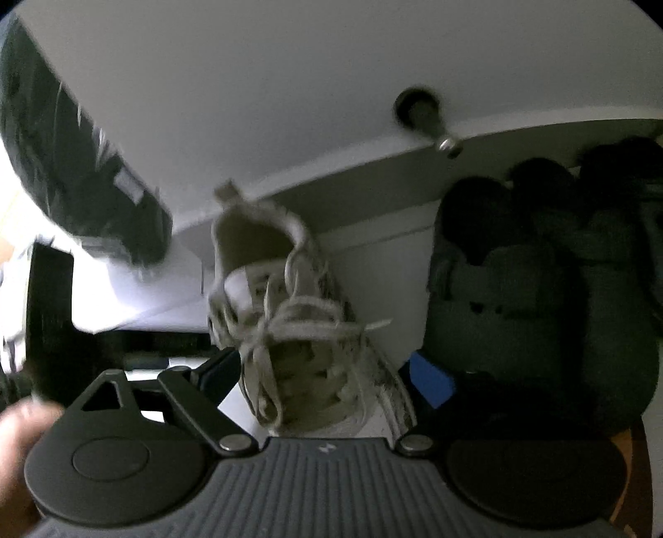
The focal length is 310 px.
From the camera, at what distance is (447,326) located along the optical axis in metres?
0.202

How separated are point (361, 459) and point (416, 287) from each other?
0.804 feet

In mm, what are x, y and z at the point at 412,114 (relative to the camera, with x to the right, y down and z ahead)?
(63, -139, 221)

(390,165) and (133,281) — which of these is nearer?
(390,165)

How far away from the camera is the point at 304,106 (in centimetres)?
21.1

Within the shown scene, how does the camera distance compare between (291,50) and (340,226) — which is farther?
(340,226)

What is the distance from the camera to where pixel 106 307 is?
37.0 centimetres

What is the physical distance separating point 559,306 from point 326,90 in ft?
0.741

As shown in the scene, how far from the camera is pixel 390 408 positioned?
19.7 centimetres

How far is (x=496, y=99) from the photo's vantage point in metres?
0.215

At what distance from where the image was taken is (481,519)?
0.035 metres

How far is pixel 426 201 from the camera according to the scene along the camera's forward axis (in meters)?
0.307

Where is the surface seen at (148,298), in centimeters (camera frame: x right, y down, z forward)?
(-25.0, 2.0, 35.7)

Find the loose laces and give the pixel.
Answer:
[290,319]

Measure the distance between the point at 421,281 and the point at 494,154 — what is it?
15.0 centimetres

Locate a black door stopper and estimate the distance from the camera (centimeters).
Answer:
[423, 112], 21.4 centimeters

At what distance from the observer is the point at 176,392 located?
0.243ft

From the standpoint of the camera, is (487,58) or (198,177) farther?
(198,177)

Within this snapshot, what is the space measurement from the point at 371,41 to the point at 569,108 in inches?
8.95
